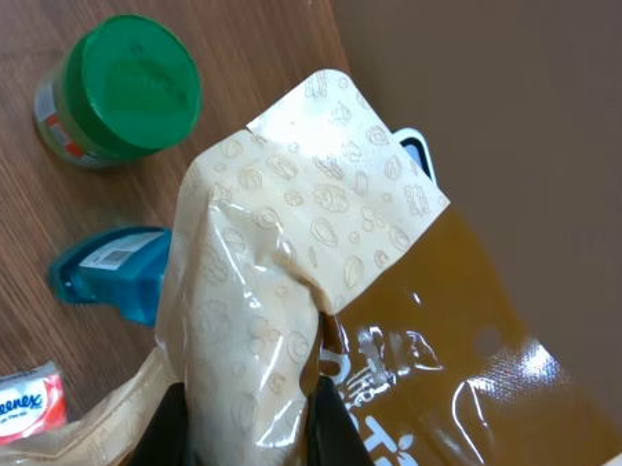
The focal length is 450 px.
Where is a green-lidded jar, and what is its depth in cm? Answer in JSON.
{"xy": [119, 98], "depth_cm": 21.2}
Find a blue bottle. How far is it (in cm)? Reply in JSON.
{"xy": [109, 270], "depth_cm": 20.5}
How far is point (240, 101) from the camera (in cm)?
37.1
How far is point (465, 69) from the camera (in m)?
0.411
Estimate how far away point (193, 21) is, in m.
0.339
